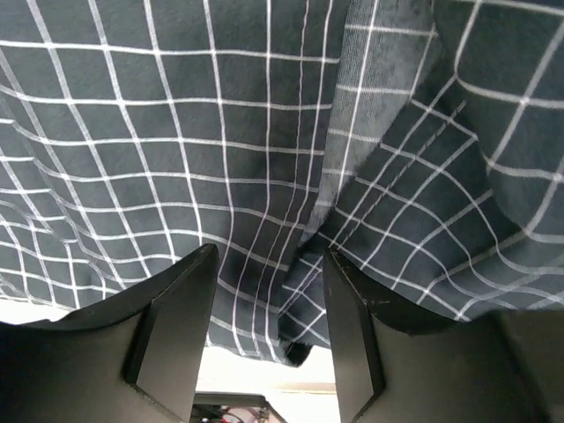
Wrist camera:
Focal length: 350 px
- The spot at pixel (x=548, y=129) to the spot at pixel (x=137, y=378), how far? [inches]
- 4.1 in
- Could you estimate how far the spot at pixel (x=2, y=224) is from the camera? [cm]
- 18.2 cm
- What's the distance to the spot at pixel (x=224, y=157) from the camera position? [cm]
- 13.2 cm
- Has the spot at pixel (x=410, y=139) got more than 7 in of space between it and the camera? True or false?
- false
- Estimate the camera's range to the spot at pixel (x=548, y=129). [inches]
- 3.1 in
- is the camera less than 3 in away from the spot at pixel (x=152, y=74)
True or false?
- false
